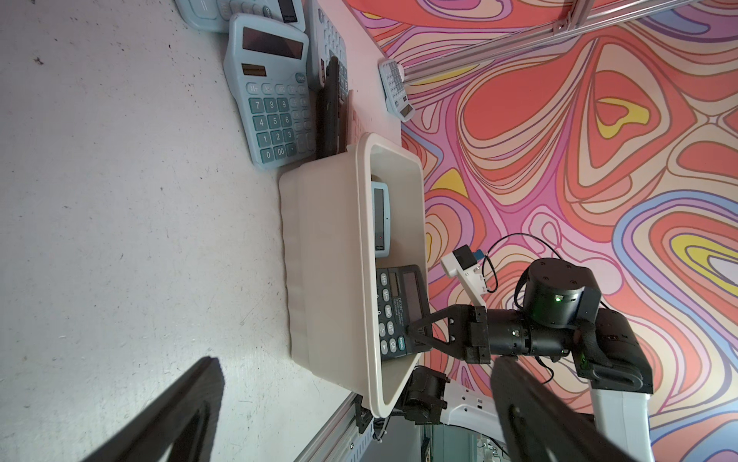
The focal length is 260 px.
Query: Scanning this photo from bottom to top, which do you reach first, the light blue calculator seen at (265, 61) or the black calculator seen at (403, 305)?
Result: the black calculator
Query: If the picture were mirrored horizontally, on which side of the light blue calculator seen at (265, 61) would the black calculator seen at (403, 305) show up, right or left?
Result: left
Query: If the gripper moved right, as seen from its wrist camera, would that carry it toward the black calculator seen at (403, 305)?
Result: yes
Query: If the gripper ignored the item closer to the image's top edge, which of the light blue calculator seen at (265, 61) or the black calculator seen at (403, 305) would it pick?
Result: the black calculator
